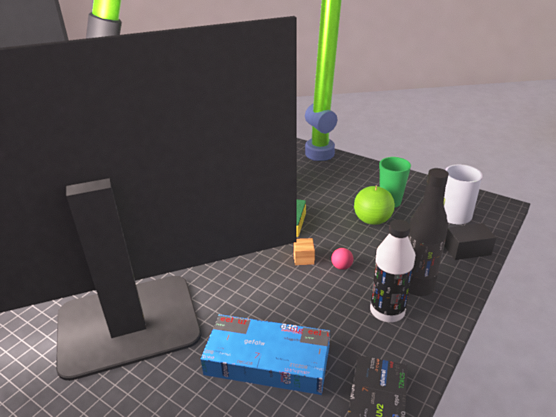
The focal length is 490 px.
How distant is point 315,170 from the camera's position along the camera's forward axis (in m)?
1.22

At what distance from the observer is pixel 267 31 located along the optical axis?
63.0 centimetres

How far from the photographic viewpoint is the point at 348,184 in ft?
3.83

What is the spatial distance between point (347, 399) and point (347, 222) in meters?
0.42

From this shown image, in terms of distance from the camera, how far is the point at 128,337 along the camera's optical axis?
783 mm

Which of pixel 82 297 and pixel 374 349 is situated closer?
pixel 374 349

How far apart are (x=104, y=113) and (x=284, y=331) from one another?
0.40 metres

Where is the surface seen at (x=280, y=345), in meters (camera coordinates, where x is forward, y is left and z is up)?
(0.729, -0.004, -0.202)

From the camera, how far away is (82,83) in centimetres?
58.9

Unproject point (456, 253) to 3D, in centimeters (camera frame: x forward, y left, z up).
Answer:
(92.4, -33.6, -8.4)

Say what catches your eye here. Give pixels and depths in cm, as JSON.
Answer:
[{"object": "cup", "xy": [394, 178], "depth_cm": 103.1}, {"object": "box", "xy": [470, 241], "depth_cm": 91.2}, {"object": "bottle", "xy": [429, 233], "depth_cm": 78.2}, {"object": "mug", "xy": [461, 192], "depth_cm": 98.6}]

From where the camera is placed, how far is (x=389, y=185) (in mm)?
1047

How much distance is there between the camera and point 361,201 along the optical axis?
99.9 cm

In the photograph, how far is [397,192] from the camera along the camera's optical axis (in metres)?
1.06

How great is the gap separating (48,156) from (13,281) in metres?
0.20

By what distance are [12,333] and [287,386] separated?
462mm

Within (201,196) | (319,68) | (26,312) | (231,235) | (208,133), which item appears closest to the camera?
(208,133)
